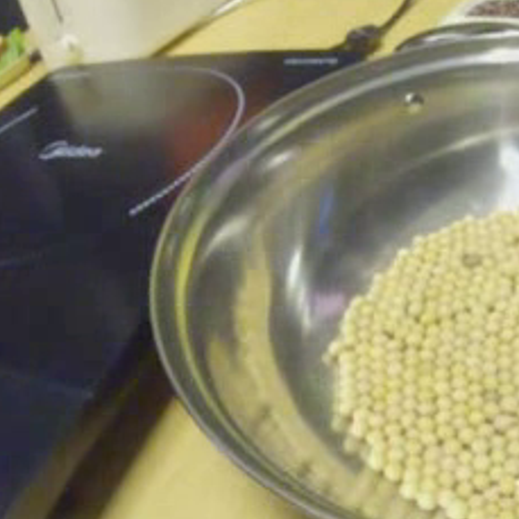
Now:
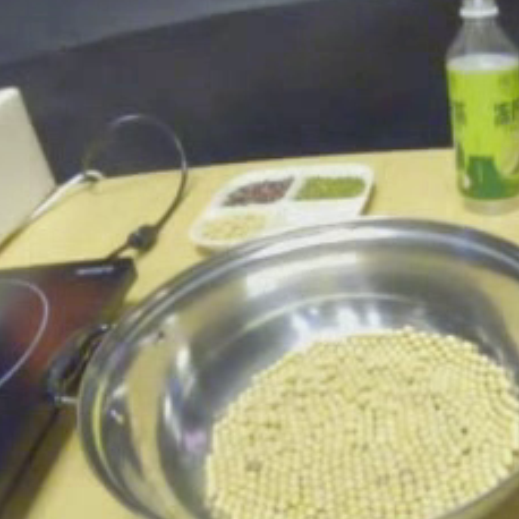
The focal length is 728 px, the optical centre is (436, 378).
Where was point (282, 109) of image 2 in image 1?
out of view
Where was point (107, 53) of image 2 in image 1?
out of view
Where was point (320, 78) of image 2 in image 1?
out of view
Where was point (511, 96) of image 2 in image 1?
out of view
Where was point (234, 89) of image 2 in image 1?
out of view
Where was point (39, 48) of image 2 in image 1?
out of view
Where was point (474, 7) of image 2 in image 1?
out of view
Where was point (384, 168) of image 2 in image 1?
out of view
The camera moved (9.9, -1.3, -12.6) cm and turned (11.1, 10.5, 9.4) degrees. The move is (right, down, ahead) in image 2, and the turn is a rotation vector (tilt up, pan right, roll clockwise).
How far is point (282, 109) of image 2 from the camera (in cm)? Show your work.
Match in image 1: out of view, so can't triangulate
Depth ≈ 83.3 cm
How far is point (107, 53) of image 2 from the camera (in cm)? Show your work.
Match in image 1: out of view, so can't triangulate
Depth ≈ 76.9 cm
